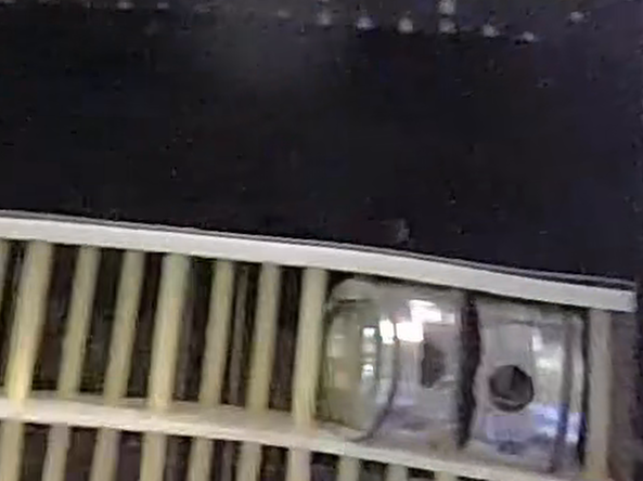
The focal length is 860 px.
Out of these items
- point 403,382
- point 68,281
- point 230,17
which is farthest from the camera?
point 230,17

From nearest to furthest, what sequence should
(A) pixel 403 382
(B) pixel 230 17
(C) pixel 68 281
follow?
(A) pixel 403 382, (C) pixel 68 281, (B) pixel 230 17

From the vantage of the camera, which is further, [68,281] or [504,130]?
[504,130]

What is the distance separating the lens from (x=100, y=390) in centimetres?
52.4

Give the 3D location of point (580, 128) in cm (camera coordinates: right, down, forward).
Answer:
(17.1, -7.7, 59.8)

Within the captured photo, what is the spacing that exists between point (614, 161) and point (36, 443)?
405 mm

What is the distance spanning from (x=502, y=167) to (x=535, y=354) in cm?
19.1

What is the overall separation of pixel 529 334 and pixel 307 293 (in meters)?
0.122

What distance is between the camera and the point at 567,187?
609 mm

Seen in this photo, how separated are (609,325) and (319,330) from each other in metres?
0.163

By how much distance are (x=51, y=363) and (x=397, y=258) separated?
0.216 m

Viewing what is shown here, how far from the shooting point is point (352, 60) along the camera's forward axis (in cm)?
61.2

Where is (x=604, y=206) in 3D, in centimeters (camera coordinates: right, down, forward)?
(18.3, -2.5, 59.5)

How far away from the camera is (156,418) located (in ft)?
1.625

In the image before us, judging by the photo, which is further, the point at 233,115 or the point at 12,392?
the point at 233,115

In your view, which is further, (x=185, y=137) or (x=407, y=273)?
(x=185, y=137)

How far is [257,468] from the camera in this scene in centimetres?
53.4

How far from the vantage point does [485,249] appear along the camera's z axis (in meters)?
0.639

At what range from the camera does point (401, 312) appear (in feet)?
1.552

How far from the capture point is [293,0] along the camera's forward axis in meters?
0.590

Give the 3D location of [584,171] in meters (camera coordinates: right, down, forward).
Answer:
(0.173, -0.048, 0.600)

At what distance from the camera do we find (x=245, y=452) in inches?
21.00

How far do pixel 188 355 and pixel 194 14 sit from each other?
0.801 feet
